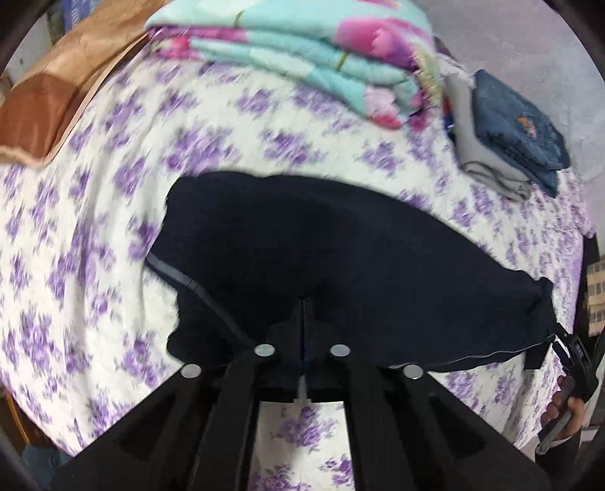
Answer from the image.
distance camera to point 138,370	0.14 metres
depth to point 257,367	0.07 metres
range to point 106,209	0.15 metres
measured depth of point 400,311	0.17 metres
